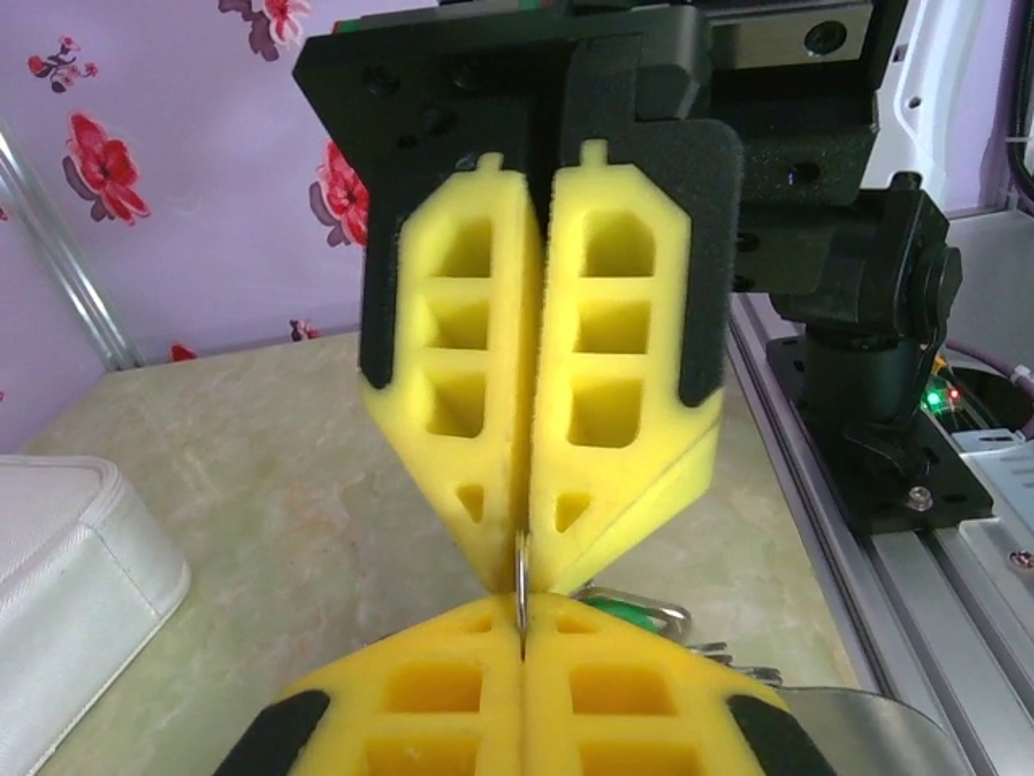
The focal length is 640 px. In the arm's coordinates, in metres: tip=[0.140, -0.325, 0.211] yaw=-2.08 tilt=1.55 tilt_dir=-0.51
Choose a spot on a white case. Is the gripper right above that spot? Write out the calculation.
White case: pixel (94, 577)
Where the gripper would land: (524, 586)
Gap right in the image ≈ -0.272 m
Gap up in the image ≈ 0.173 m
Image right, in the arm's axes = (cos(yaw), sin(yaw)) = (cos(-2.08), sin(-2.08)) = (-0.487, -0.873)
Image up, in the arm's axes = (-sin(yaw), cos(yaw)) = (0.873, -0.487)
Move = gap right × image right + gap up × image up = -0.272 × (-0.487, -0.873) + 0.173 × (0.873, -0.487) = (0.283, 0.153) m
Target = tip + move = (0.140, -0.325) + (0.283, 0.153) = (0.423, -0.172) m
Length of the move = √(0.283² + 0.153²) = 0.322 m
Lined up (within 0.02 m)? 0.322 ≥ 0.02, so no
